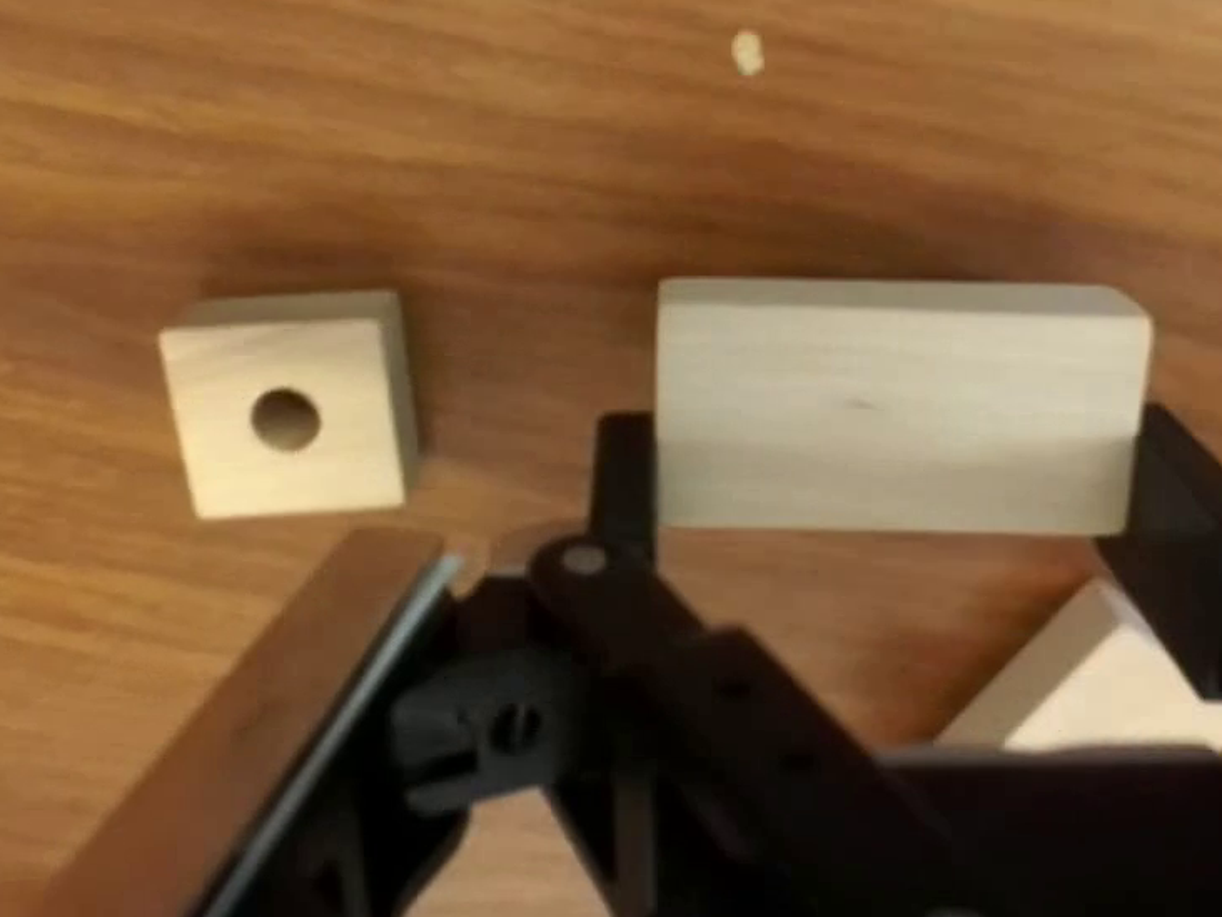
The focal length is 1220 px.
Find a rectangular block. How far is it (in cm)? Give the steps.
Position in the image: (873, 406)
Edges: (656, 401), (1138, 410)
Size in the image = sqrt((1138 - 656)^2 + (410 - 401)^2) = 482 px
Actual size: about 6.0 cm
Distance from the camera = focal length * actual size / size in the image = 1220 * 6.0 / 482 = 15.2 cm
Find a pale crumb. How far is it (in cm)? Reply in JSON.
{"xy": [747, 47], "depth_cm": 16.6}
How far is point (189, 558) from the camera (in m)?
0.190
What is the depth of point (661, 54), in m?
0.166
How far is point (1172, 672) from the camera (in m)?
0.170
